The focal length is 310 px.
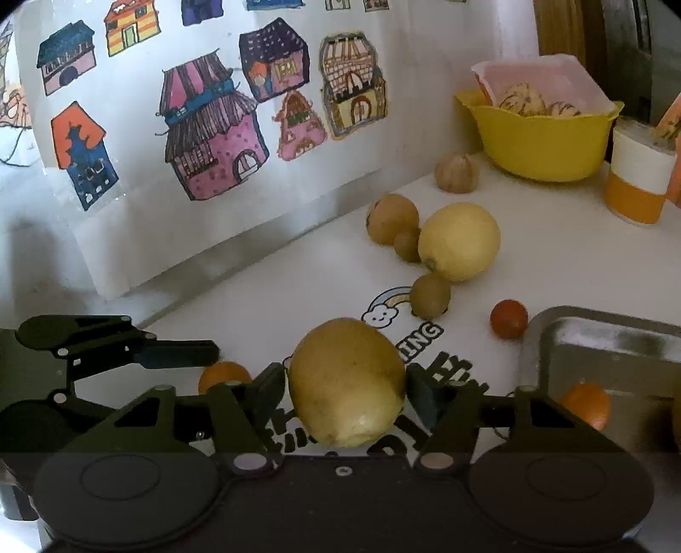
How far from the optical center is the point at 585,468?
42 mm

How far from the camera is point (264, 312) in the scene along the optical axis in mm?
237

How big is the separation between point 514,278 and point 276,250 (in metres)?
0.212

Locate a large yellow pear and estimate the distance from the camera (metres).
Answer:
[346, 381], 0.114 metres

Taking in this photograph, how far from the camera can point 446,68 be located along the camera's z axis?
30.9cm

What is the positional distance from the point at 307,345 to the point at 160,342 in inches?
4.52

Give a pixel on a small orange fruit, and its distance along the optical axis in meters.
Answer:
(585,404), 0.112 meters

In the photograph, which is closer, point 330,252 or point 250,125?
point 250,125

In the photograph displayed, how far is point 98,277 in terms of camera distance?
19.6cm

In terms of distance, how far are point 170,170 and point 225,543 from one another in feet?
0.780

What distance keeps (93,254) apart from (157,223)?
0.059m

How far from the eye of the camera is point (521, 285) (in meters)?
0.209

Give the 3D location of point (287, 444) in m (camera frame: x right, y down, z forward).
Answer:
(-0.029, 0.081, 0.155)

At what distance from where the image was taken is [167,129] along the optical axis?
182 mm

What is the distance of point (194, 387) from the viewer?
192 mm

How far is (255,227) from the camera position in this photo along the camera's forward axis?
0.901 ft

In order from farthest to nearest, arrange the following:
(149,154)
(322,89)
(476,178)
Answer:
(476,178)
(322,89)
(149,154)

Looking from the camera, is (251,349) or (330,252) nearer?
(251,349)

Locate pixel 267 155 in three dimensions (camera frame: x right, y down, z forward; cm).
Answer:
(-6.0, -11.0, 23.4)

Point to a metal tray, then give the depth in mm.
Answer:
[604,340], 151 mm
